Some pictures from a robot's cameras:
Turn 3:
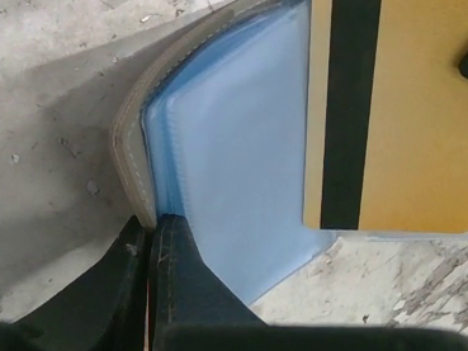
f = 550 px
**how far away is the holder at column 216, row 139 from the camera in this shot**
5.6 inches

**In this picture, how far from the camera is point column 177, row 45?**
5.5 inches

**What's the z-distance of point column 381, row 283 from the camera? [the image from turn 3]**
10.3 inches

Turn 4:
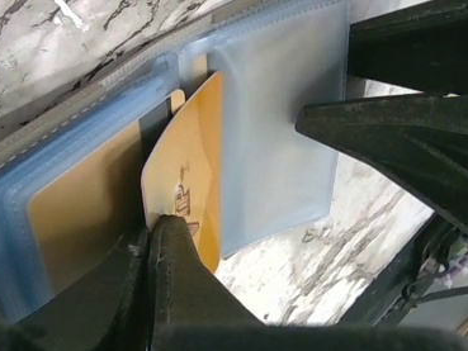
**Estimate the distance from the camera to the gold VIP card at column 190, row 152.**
6.3 inches

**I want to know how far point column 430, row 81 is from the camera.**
7.8 inches

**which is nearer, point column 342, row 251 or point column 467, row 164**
Point column 467, row 164

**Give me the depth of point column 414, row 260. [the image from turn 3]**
10.7 inches

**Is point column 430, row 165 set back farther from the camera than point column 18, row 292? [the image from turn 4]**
Yes

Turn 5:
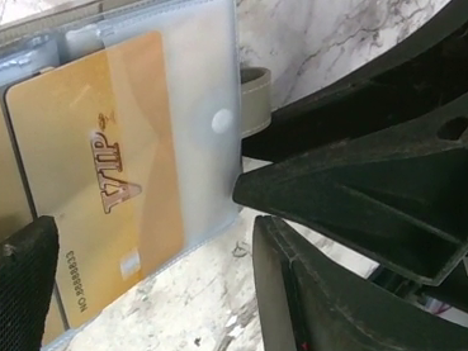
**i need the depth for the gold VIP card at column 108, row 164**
6.5 inches

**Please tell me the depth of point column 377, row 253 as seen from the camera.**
8.2 inches

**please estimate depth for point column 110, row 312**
8.1 inches

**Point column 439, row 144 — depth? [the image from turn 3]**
6.5 inches

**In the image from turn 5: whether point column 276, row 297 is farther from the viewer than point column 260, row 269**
No

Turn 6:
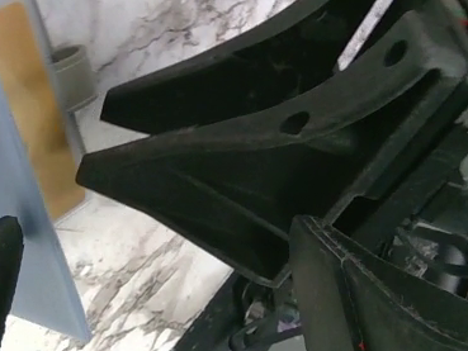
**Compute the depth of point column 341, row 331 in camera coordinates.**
4.2 inches

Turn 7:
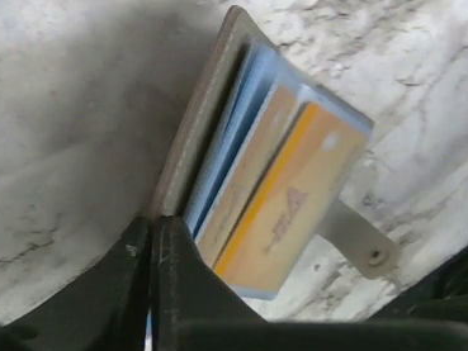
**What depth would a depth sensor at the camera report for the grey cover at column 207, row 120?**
5.8 inches

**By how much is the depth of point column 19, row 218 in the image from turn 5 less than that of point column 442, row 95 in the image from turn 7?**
6.7 inches

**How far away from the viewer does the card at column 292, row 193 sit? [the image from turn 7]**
7.1 inches

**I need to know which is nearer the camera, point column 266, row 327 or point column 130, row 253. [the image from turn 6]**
Point column 130, row 253

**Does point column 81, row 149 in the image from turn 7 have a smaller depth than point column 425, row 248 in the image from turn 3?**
Yes

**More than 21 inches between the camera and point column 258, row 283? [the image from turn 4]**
No

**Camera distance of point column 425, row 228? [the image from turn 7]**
15.6 inches

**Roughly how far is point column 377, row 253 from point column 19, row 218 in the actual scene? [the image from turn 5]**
5.0 inches

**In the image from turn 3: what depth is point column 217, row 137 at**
5.6 inches

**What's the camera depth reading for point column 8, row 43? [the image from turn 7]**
5.4 inches

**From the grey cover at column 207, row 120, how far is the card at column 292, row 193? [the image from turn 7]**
1.8 inches

